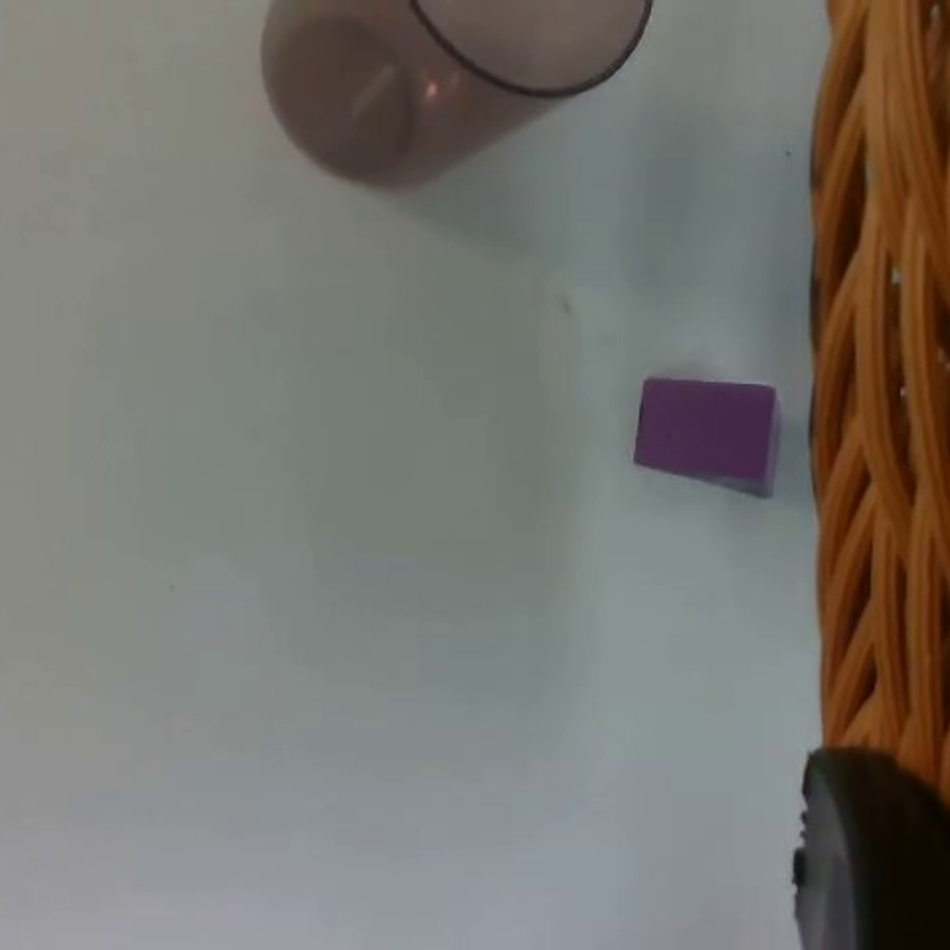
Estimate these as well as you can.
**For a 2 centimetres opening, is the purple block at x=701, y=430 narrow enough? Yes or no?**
No

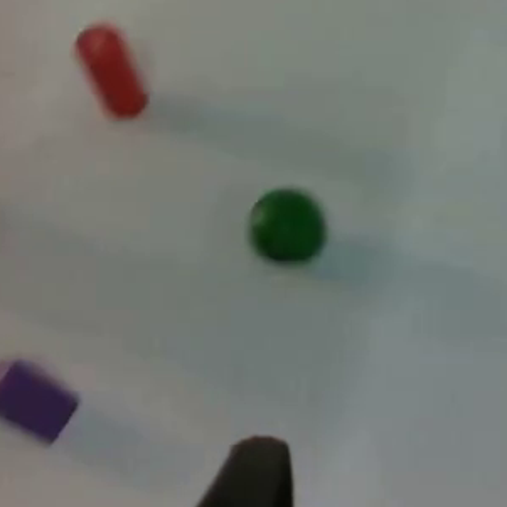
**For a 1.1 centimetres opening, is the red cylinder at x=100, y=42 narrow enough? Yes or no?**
No

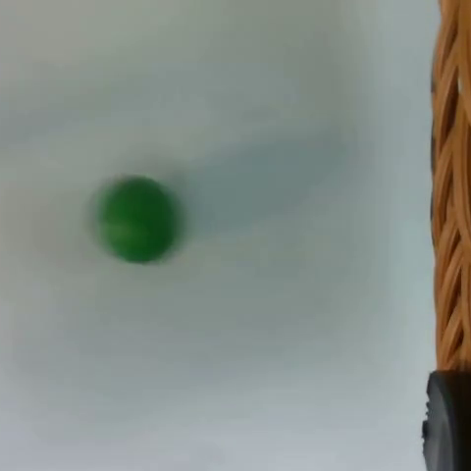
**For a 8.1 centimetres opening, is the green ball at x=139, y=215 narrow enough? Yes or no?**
Yes

